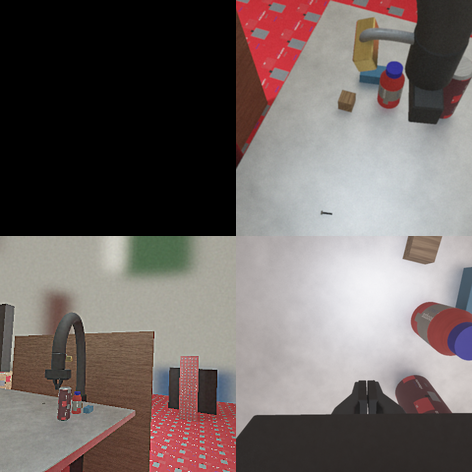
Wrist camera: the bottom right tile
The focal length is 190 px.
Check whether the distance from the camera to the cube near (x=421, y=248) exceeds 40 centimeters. No.
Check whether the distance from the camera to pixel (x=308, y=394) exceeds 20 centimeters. Yes.
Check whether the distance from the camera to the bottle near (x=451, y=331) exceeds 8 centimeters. Yes.
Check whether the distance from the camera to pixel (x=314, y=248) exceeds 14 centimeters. Yes.
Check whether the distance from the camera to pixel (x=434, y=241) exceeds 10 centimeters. Yes.
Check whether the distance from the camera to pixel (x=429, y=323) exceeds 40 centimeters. No.
